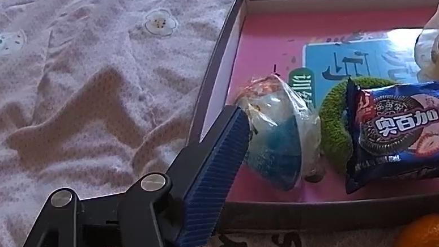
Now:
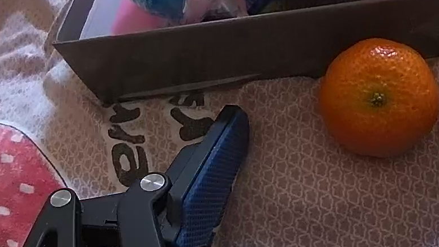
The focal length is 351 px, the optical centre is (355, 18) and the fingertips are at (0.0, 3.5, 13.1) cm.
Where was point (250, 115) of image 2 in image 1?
out of view
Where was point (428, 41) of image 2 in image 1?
out of view
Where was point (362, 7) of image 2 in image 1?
[428, 196]
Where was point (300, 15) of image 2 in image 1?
[388, 201]
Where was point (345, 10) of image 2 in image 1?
[418, 198]
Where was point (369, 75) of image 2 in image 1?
[432, 244]
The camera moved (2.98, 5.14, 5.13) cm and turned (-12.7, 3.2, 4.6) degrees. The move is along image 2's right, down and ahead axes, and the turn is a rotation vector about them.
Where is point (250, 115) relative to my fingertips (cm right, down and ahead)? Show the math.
In image 1: out of view, so can't triangulate
Estimated depth ≈ 11.9 cm
Right of the camera ≈ -3.8 cm
Down from the camera ≈ 3.5 cm
From the fingertips = (right, down, depth) - fingertips = (-3.8, 3.5, 11.9) - (0.0, 3.5, 13.1) = (-3.8, 0.0, -1.2) cm
Between the fingers? maybe
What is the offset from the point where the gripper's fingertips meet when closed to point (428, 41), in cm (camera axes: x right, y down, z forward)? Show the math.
In image 1: out of view, so can't triangulate
Estimated depth ≈ 13.5 cm
Right of the camera = (x - centre x) * depth / focal length = (428 - 355) * 13.5 / 351 = 2.8 cm
Down from the camera = (y - centre y) * depth / focal length = (41 - 18) * 13.5 / 351 = 0.9 cm
From the fingertips = (right, down, depth) - fingertips = (2.8, 0.9, 13.5) - (0.0, 3.5, 13.1) = (2.8, -2.6, 0.4) cm
Between the fingers? no
